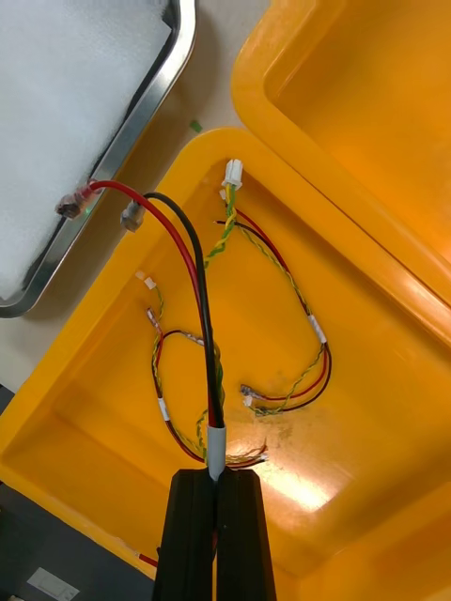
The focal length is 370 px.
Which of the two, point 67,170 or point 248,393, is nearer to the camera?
point 67,170

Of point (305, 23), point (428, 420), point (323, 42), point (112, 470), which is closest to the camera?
point (305, 23)

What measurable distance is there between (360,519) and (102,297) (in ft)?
1.002

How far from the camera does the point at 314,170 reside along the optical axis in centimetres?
17.8

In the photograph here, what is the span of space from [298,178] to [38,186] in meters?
0.184

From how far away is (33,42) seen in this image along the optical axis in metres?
0.227

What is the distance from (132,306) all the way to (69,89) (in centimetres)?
15.1

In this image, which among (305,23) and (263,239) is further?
(263,239)

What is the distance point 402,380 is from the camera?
280 mm

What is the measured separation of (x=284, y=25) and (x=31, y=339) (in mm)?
287

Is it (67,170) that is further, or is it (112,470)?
(112,470)

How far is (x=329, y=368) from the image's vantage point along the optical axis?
0.283m

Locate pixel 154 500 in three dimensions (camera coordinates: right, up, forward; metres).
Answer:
(-0.057, -0.181, 0.331)

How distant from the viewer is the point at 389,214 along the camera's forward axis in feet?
0.598

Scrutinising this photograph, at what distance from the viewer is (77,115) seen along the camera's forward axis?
239 millimetres

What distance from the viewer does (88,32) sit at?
222 mm

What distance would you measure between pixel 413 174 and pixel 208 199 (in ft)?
0.429

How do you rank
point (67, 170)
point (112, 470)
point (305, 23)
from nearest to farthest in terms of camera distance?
point (305, 23), point (67, 170), point (112, 470)

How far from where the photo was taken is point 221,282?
269mm

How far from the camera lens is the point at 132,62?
8.85 inches

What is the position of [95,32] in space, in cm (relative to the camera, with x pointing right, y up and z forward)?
(-7.4, 16.2, 22.1)

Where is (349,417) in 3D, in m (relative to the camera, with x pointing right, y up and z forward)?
(0.106, -0.094, 0.297)

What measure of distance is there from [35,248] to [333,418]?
0.874 feet
